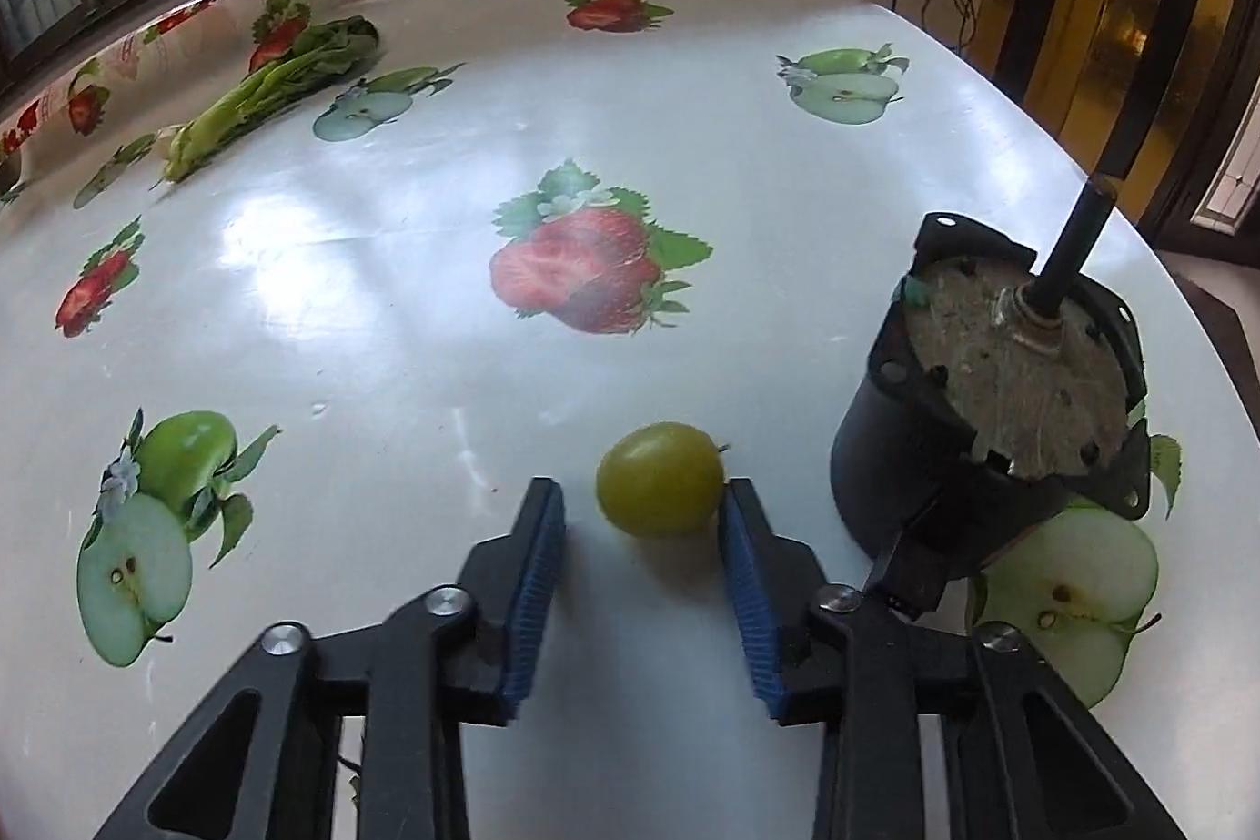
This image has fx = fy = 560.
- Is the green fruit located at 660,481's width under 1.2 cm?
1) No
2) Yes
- 1)
